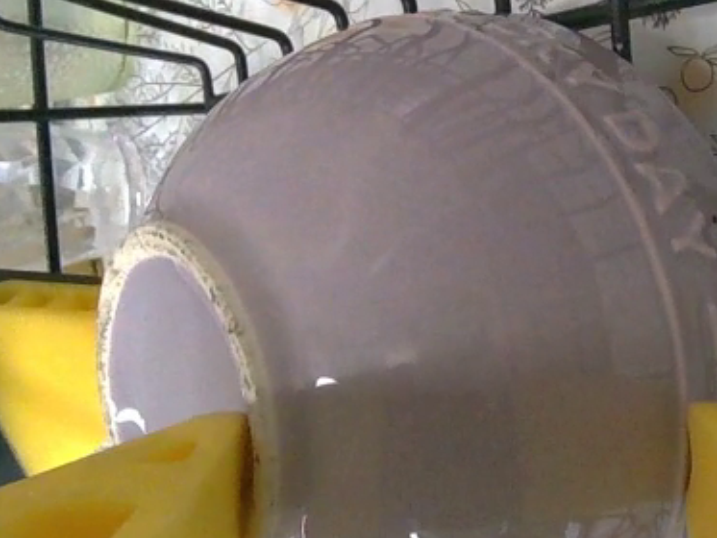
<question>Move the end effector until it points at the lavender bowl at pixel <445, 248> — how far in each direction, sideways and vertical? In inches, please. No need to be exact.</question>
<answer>left: 0, then up: 1</answer>
